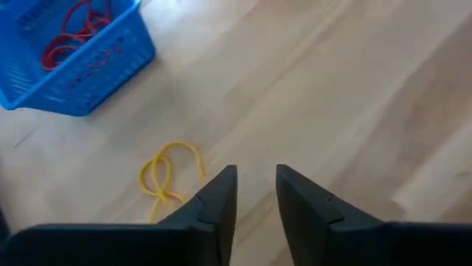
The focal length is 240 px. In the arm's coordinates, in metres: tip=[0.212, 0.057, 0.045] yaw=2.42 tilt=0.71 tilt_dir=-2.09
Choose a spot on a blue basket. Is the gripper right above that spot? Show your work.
Blue basket: pixel (68, 91)
Where the gripper would land: (266, 191)
Gap right in the picture ~ -0.139 m
Gap up in the picture ~ 0.071 m
Picture right, in the arm's axes = (cos(yaw), sin(yaw)) = (cos(2.42), sin(2.42)) = (-0.751, 0.661)
Picture up, in the arm's axes = (-sin(yaw), cos(yaw)) = (-0.661, -0.751)
Move = gap right * picture right + gap up * picture up = -0.139 * (-0.751, 0.661) + 0.071 * (-0.661, -0.751) = (0.057, -0.145) m
Target = tip + move = (0.212, 0.057) + (0.057, -0.145) = (0.269, -0.088) m
Distance to move = sqrt(0.057**2 + (-0.145)**2) = 0.156 m
Lined up (within 0.02 m)? 0.156 >= 0.02, so no
